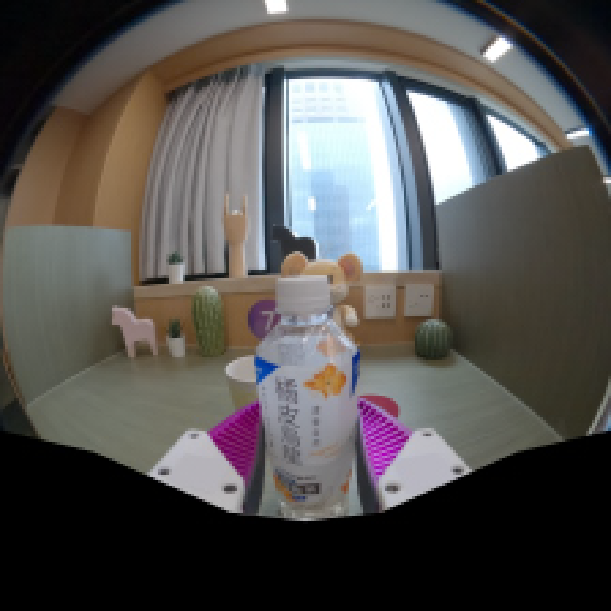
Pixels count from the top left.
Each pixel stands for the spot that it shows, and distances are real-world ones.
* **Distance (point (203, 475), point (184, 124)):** 140.1 centimeters
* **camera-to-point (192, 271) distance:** 92.2 centimeters
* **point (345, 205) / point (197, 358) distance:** 104.4 centimeters
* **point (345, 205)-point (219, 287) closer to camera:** point (219, 287)
